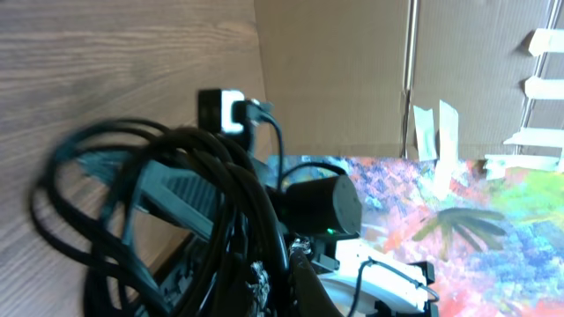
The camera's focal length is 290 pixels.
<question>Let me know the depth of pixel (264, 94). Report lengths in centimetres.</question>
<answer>93.6 centimetres</answer>
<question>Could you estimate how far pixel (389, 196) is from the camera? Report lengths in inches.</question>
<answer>39.8 inches</answer>
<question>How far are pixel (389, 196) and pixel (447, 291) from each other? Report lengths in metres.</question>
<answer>0.490 metres</answer>
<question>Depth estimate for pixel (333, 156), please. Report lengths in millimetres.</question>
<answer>985 millimetres</answer>
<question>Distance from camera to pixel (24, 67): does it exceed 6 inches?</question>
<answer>Yes</answer>
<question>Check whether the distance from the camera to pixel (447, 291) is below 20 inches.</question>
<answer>No</answer>
